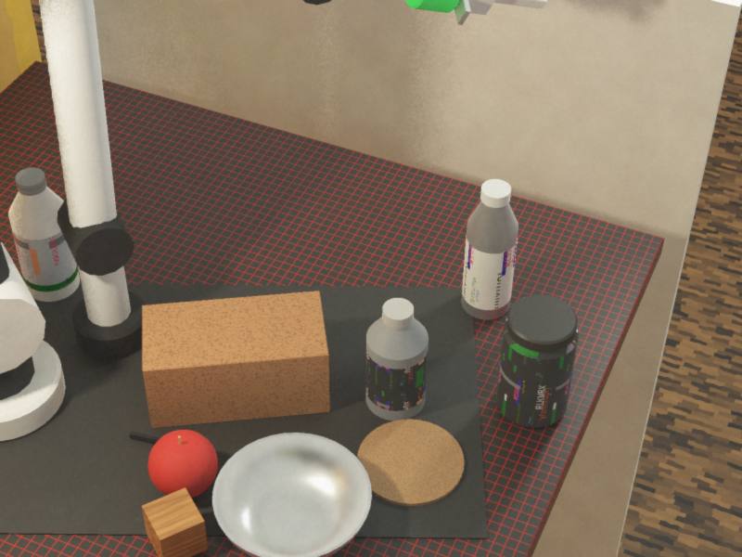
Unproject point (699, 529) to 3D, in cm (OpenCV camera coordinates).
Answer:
(57.9, 44.2, 239.1)

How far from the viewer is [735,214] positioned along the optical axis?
9.862 feet

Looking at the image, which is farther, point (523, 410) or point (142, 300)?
point (142, 300)

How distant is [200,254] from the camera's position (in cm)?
154.1

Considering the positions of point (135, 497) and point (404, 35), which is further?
point (404, 35)

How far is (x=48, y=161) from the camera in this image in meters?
1.661

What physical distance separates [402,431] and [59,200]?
43.7 cm

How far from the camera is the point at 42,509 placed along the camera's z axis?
128.0cm

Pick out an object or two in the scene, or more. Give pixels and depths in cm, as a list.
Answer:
- bottle (41, 239): 142.0 cm
- box (235, 358): 130.7 cm

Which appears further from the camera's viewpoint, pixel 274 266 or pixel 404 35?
pixel 404 35

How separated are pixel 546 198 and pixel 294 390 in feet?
1.923

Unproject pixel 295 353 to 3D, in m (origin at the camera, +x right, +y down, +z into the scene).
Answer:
(-0.073, 0.072, 1.313)

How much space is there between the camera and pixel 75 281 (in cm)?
149.0

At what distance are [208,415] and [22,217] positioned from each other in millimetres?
288

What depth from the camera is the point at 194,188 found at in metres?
1.626

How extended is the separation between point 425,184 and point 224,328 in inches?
15.72

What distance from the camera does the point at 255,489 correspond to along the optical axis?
1287mm

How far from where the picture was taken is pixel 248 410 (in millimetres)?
1352
